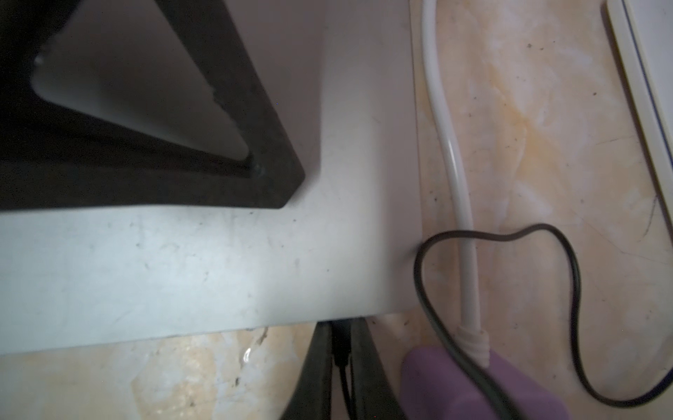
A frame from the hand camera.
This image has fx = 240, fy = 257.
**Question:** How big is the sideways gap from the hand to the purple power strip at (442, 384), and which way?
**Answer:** It comes to 3.4 cm to the right.

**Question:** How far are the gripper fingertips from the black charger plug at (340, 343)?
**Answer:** My estimate: 0.3 cm.

